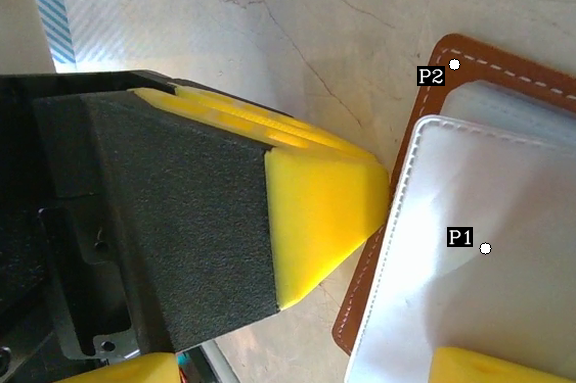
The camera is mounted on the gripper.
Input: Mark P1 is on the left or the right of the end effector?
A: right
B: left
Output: A
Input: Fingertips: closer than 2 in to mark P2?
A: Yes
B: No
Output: B
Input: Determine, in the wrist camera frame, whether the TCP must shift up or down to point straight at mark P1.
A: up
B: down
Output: A
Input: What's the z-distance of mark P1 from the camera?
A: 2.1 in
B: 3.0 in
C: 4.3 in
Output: B
